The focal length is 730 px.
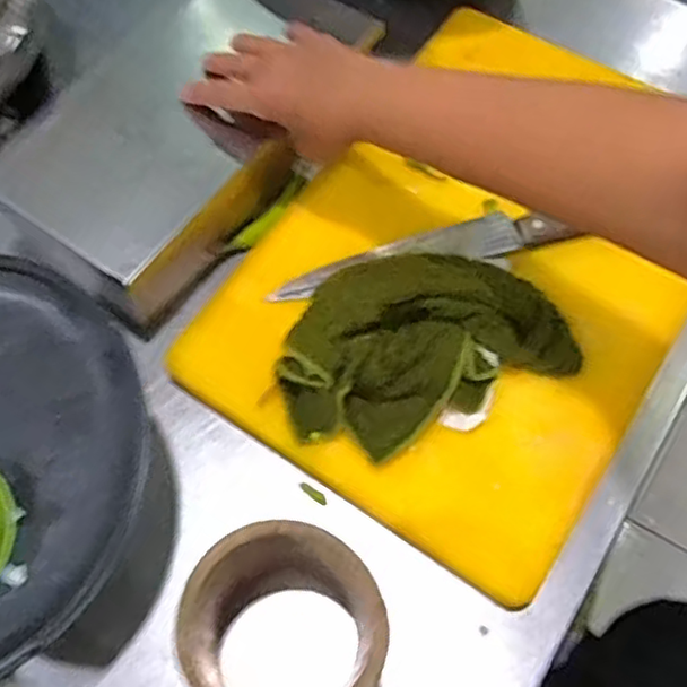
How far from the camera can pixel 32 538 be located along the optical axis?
1.295 feet

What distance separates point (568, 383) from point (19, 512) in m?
0.37

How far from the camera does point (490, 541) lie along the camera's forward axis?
0.48 meters

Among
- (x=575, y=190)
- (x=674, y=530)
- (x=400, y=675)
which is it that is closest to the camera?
(x=575, y=190)

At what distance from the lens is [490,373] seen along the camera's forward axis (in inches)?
19.66

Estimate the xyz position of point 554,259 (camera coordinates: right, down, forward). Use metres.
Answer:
(0.159, -0.064, 0.559)

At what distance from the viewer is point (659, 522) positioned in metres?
1.41

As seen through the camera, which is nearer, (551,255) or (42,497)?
(42,497)

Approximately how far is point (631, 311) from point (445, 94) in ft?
0.75

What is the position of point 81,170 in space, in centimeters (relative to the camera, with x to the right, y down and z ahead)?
(-19.6, -13.0, 53.3)

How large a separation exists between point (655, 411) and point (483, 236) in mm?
177

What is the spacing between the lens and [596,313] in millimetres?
550

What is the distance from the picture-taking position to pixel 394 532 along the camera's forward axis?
0.51 meters

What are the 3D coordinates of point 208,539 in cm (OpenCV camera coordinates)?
(-9.5, 13.8, 50.8)

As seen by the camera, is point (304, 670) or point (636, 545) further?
point (636, 545)

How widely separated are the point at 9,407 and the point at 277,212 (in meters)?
0.27

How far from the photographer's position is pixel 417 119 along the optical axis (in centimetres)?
43.3

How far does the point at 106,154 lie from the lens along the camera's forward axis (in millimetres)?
536

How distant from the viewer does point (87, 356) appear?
40.9 centimetres

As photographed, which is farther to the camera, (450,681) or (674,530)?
(674,530)

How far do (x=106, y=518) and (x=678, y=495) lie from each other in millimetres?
1290

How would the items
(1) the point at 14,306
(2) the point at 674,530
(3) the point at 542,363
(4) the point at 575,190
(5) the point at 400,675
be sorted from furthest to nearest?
(2) the point at 674,530, (3) the point at 542,363, (5) the point at 400,675, (1) the point at 14,306, (4) the point at 575,190

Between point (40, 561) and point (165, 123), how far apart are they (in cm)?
32.6
